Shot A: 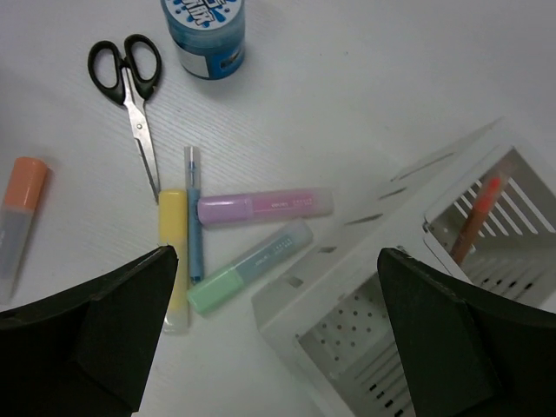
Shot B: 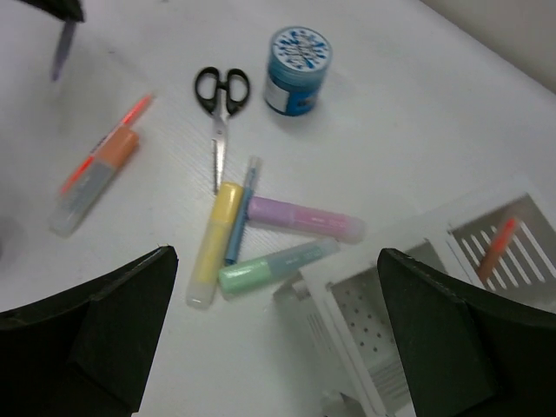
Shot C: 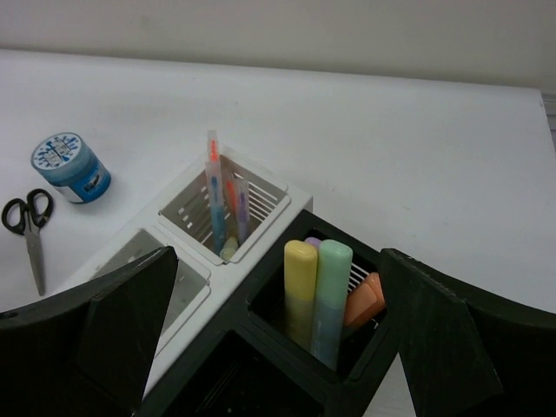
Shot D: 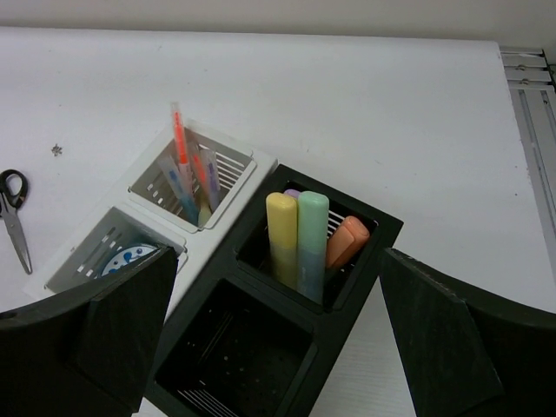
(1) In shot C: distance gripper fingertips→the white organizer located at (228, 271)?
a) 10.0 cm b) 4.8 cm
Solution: a
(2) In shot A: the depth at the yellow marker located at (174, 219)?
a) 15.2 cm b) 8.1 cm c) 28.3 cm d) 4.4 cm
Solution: c
